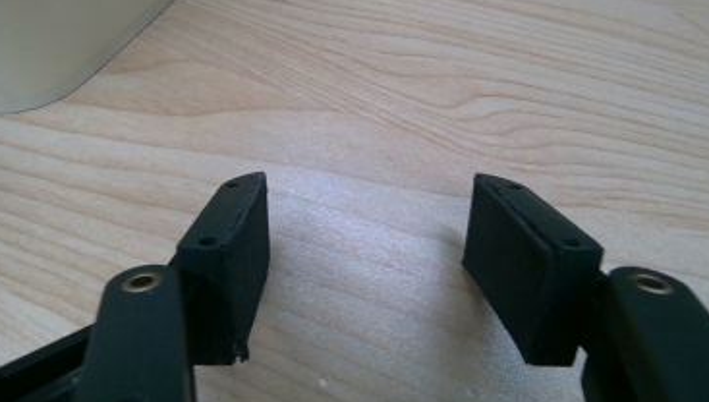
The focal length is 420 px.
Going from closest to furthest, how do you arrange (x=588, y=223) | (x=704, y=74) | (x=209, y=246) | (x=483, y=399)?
1. (x=209, y=246)
2. (x=483, y=399)
3. (x=588, y=223)
4. (x=704, y=74)

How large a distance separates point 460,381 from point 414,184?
2.04 inches

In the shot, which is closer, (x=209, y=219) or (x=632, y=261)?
(x=209, y=219)

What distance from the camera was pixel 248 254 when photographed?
77 mm

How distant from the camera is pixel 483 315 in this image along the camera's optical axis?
4.07 inches

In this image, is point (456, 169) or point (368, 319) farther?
point (456, 169)

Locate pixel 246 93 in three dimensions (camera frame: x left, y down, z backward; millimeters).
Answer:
(35, -35, -133)

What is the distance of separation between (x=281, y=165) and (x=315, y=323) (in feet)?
0.15

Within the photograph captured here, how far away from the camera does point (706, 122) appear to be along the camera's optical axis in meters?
0.14

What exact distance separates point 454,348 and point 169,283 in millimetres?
67

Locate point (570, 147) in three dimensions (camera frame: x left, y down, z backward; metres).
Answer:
(-0.065, -0.016, -0.129)

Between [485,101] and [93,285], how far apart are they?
4.89 inches

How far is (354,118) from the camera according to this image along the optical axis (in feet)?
0.43

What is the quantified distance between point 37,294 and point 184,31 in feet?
0.32

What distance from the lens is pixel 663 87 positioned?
142 millimetres

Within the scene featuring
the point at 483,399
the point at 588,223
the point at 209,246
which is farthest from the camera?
the point at 588,223

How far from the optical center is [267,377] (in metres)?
0.09

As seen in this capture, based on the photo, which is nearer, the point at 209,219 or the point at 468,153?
the point at 209,219

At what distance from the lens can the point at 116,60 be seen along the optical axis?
138mm

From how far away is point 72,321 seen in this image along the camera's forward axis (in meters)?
0.10

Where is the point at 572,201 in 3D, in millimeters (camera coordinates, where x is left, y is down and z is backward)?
(-61, 0, -120)

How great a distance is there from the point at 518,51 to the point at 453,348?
10.5 cm

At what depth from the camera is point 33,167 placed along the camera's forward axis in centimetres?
11.7
